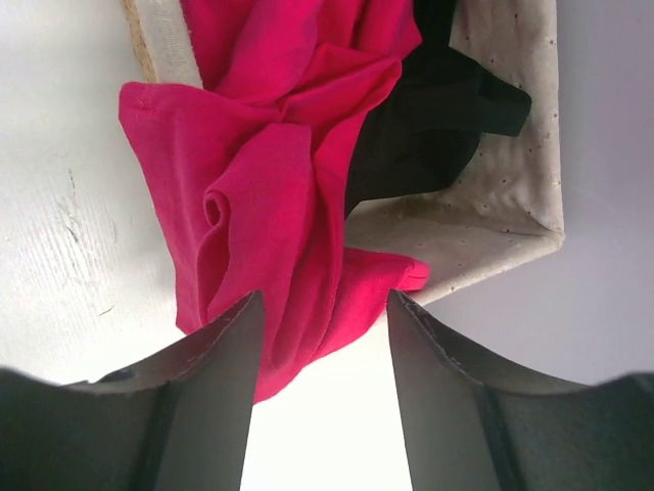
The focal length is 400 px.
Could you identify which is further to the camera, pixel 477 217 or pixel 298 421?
pixel 298 421

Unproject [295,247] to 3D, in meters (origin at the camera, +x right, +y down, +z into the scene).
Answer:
(-0.015, -0.002, 0.191)

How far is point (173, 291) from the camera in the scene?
35.3 cm

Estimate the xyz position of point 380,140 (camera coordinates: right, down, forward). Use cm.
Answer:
(4.3, -9.0, 32.4)

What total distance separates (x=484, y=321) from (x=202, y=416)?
39.2 centimetres

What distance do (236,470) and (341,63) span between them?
24.7 centimetres

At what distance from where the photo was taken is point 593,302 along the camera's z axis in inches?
12.22

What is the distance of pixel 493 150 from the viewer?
0.326 metres

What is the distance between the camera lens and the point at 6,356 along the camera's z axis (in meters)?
0.305

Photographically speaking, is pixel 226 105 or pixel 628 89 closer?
pixel 226 105

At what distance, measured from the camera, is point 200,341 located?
9.4 centimetres

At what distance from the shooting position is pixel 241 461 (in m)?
0.112

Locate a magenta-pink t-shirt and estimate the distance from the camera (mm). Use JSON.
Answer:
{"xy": [267, 184], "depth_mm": 181}

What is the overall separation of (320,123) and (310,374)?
27.3 cm

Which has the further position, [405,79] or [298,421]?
[298,421]

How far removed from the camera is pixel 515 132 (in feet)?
0.956

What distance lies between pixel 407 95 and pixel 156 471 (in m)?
0.296

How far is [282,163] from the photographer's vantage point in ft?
0.625

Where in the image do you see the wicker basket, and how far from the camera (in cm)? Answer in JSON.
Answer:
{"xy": [491, 215], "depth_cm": 34.0}
